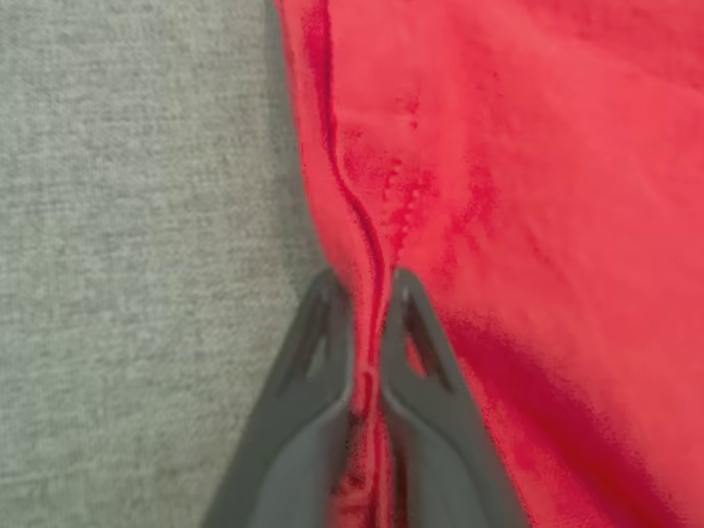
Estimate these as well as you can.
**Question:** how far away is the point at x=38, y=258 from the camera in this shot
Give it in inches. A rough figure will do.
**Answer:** 4 in

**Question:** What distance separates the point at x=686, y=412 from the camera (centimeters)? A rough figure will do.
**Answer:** 11 cm

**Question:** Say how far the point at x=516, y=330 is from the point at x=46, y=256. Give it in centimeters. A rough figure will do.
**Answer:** 7 cm

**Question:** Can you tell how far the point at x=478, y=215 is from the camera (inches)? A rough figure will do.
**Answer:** 5 in

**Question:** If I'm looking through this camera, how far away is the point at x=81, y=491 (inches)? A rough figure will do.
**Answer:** 4 in

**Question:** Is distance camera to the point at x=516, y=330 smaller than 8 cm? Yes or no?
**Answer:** no

